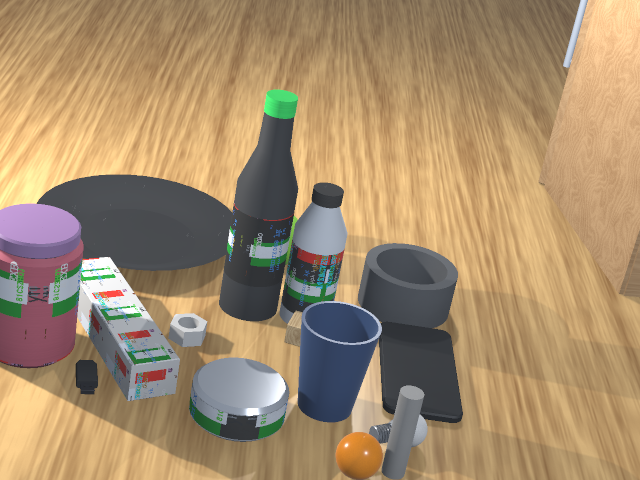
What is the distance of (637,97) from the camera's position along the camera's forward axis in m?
1.41

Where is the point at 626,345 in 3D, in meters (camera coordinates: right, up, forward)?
(0.328, -0.113, 1.318)

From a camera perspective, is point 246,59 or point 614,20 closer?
point 614,20

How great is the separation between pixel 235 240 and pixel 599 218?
0.51 meters

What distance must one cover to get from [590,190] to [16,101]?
75.0cm

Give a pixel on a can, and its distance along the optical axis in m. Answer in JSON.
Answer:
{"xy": [238, 399], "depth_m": 1.050}

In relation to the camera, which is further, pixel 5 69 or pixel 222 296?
pixel 5 69

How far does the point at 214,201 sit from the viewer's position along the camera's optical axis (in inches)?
55.32

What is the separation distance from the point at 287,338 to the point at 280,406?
0.15 m

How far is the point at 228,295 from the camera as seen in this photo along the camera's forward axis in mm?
1229

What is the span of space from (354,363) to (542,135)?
0.87 meters

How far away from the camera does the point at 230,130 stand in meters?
1.66

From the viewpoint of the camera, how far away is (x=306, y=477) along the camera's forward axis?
1.03 m

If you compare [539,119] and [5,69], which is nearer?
[5,69]

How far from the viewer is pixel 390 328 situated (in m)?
1.25

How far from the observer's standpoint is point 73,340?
112.1 cm

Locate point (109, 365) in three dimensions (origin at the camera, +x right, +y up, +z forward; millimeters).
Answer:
(-190, -113, 1114)

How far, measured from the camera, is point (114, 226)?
53.26 inches

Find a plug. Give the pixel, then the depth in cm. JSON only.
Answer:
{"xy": [86, 376], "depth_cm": 108.8}
